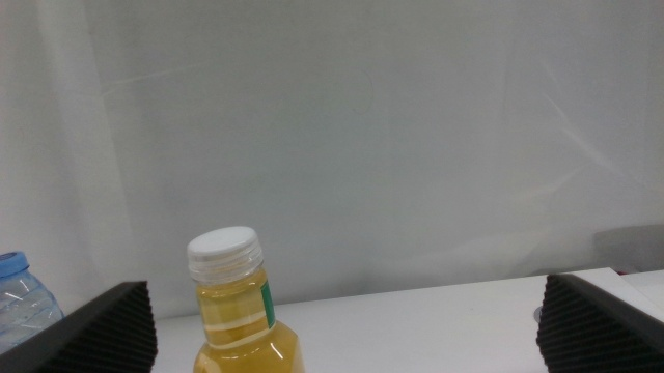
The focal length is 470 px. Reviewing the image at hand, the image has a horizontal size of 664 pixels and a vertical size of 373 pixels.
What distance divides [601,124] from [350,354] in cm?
39.8

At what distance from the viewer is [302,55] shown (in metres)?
0.521

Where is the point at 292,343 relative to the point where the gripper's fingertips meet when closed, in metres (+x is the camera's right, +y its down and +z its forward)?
(-0.026, 0.056, 0.149)

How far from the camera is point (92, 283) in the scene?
605 millimetres

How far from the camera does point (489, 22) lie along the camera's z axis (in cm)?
51.8

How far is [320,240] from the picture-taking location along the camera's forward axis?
592mm

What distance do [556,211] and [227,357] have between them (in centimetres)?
49.0

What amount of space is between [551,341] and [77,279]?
0.619 m

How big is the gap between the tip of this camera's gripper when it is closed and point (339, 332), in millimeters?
423

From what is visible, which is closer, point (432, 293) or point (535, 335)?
point (535, 335)

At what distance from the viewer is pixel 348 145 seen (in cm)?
55.4

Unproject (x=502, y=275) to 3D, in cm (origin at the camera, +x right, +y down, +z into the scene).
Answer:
(23.3, 11.4, 61.7)

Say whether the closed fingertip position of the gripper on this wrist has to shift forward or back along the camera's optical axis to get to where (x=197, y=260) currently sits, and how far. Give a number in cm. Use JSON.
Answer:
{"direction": "forward", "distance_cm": 12.3}

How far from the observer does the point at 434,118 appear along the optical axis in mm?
547

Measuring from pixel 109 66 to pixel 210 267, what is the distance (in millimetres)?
380

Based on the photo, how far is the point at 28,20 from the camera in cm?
50.5

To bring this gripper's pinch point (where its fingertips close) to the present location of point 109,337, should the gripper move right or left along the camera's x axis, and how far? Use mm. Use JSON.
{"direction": "left", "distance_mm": 52}

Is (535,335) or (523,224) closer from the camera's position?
(535,335)

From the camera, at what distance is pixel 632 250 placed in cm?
61.3

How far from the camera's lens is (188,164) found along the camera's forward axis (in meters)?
0.558

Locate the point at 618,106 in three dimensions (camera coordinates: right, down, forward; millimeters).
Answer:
(346, -97, 555)

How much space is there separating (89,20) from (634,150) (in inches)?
25.49

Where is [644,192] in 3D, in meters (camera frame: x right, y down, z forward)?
(0.401, 0.005, 0.589)

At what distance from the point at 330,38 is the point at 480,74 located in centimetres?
17.6
